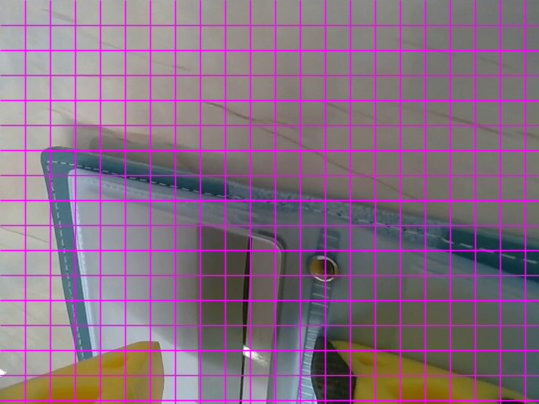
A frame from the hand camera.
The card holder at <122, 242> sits 4.4 cm from the gripper's fingertips.
